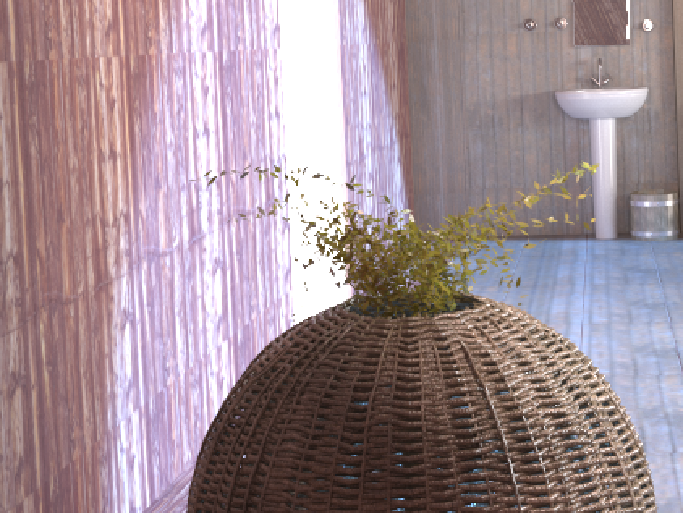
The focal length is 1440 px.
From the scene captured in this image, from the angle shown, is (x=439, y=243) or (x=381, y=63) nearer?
(x=439, y=243)

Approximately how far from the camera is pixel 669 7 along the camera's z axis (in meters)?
8.92

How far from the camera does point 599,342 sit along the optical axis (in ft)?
19.8

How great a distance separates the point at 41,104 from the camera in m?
3.49

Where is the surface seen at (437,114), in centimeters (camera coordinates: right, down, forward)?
(63, -93, 929)

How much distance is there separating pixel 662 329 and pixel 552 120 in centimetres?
319

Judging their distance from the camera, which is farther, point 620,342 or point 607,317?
point 607,317

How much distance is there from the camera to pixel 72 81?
368 centimetres

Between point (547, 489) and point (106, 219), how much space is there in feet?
5.66

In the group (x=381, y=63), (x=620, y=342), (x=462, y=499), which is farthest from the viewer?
(x=381, y=63)

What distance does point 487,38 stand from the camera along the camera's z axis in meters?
9.16

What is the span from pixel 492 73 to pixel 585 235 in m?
1.20

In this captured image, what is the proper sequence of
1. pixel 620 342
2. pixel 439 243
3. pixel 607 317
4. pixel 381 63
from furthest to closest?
pixel 381 63 > pixel 607 317 > pixel 620 342 > pixel 439 243

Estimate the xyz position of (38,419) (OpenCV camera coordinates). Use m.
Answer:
(-0.71, 0.38, 3.47)

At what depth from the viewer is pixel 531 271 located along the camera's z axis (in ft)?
26.0

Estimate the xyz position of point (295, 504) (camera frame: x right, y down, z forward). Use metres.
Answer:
(-0.08, 0.44, 2.64)

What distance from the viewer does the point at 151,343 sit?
4.28 metres

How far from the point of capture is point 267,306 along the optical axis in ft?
18.4

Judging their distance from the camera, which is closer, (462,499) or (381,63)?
(462,499)

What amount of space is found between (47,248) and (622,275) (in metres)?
4.63

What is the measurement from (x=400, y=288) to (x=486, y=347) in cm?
22

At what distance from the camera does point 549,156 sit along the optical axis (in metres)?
9.21

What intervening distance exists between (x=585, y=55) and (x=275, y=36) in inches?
148
